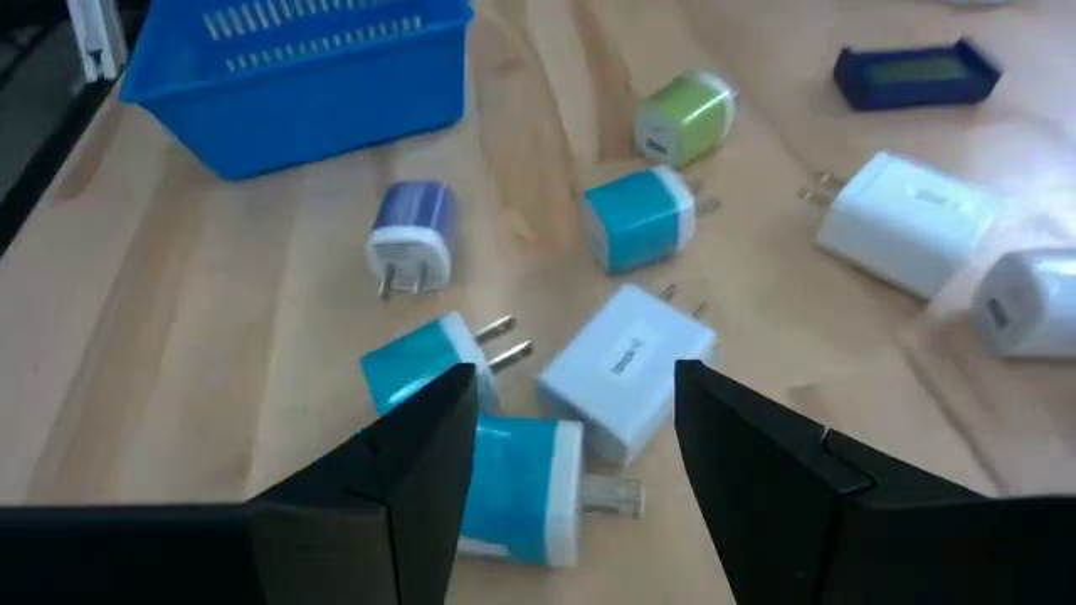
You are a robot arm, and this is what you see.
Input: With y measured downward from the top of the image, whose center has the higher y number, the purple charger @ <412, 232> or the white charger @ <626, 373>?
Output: the white charger
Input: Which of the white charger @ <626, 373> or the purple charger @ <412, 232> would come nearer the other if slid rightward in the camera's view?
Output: the purple charger
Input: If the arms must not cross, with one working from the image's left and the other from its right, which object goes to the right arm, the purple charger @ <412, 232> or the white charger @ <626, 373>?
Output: the white charger
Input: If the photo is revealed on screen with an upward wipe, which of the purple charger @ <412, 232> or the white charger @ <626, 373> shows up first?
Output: the white charger
